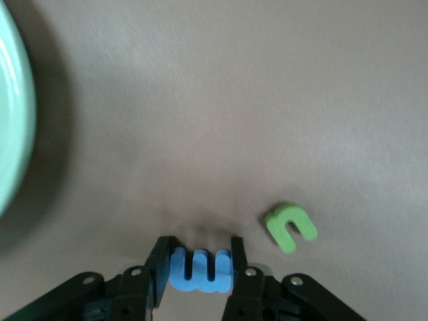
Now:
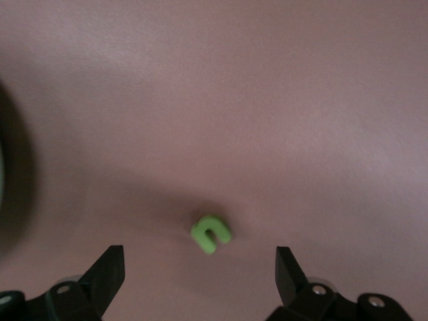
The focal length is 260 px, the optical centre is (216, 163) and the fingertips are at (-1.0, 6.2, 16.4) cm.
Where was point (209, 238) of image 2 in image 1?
[289, 233]
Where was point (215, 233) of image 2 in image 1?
[298, 227]
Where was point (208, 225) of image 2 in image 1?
[289, 216]
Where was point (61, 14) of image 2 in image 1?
out of view
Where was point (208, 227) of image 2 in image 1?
[289, 218]
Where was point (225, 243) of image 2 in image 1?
[309, 240]
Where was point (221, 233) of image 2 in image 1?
[305, 227]
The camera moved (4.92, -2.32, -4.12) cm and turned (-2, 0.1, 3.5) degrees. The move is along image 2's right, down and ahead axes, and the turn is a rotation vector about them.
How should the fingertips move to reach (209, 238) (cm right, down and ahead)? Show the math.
Same point in image 1: (289, 233)
Lens distortion: small
With the camera's turn undone = (289, 233) rotated by (2, -0.1, -3.5) degrees = (292, 219)
Shift in x = 292 - 209 = 83 px
Pixels from centre = 292 - 216 = 76 px
Depth = (focal length × move right - pixels from centre × move ahead) / shift = (260 × 4.92 - 76 × (-4.12)) / 83 = (1279.2 - (-313.12)) / 83 = 1592.32 / 83 = 19.2 cm
Right of the camera = (x - centre x) × depth / focal length = (209 - 216) × 19.2 / 260 = -0.5 cm
Down from the camera = (y - centre y) × depth / focal length = (238 - 163) × 19.2 / 260 = 5.5 cm
Offset = (right, down, depth) - fingertips = (-0.5, 5.5, 19.2) - (-1.0, 6.2, 16.4) = (0.5, -0.7, 2.8) cm
Would closing now pinch that exact spot? no
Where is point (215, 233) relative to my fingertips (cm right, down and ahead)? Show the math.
Same point in image 1: (298, 227)
Lens distortion: small
With the camera's turn undone = (298, 227) rotated by (2, -0.1, -3.5) degrees = (300, 212)
Shift in x = 300 - 215 = 85 px
Pixels from centre = 300 - 216 = 84 px
Depth = (focal length × move right - pixels from centre × move ahead) / shift = (260 × 4.92 - 84 × (-4.12)) / 85 = (1279.2 - (-346.08)) / 85 = 1625.28 / 85 = 19.1 cm
Right of the camera = (x - centre x) × depth / focal length = (215 - 216) × 19.1 / 260 = -0.1 cm
Down from the camera = (y - centre y) × depth / focal length = (233 - 163) × 19.1 / 260 = 5.1 cm
Offset = (right, down, depth) - fingertips = (-0.1, 5.1, 19.1) - (-1.0, 6.2, 16.4) = (0.9, -1.1, 2.7) cm
Would closing now pinch that exact spot? no
